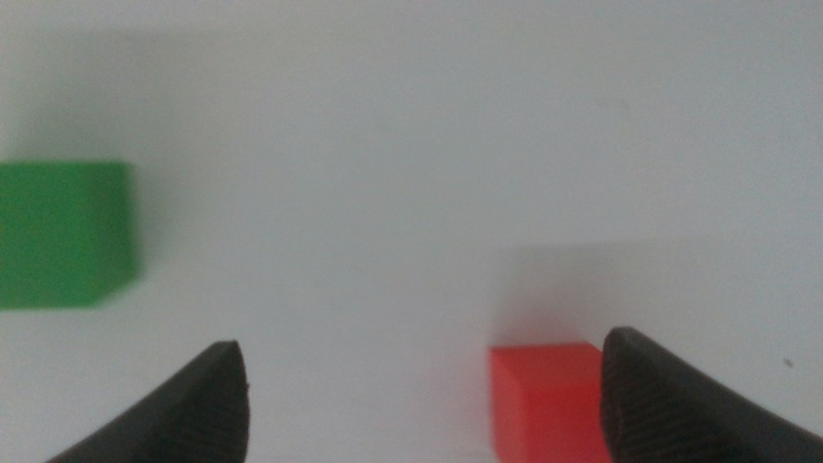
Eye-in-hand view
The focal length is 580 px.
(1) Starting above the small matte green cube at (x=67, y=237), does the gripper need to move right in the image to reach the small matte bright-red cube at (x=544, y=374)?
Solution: Yes.
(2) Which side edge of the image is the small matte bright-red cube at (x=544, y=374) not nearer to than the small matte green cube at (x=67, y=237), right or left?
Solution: Left.
